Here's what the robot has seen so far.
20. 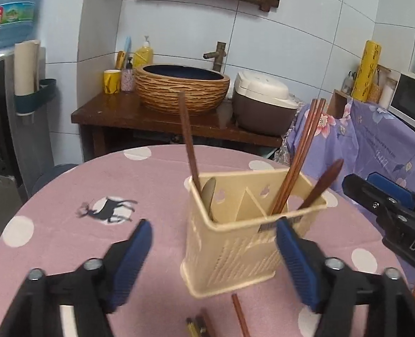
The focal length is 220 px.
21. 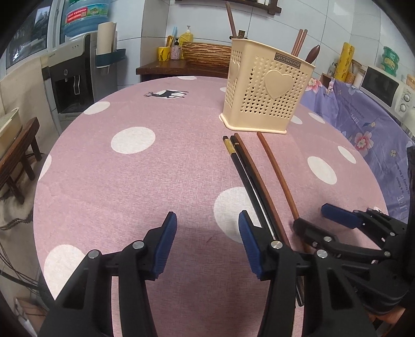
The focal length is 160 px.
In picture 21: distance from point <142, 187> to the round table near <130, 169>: 3.6 cm.
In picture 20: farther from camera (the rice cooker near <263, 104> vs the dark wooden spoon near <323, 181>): The rice cooker.
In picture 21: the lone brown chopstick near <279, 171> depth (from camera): 20.6 cm.
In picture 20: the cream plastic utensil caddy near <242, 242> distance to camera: 19.2 cm.
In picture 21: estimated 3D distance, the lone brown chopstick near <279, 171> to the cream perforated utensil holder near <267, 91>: 12.8 cm.
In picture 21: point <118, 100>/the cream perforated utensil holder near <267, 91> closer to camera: The cream perforated utensil holder near <267, 91>.
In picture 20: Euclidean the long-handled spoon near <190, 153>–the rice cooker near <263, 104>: 54.1 cm.
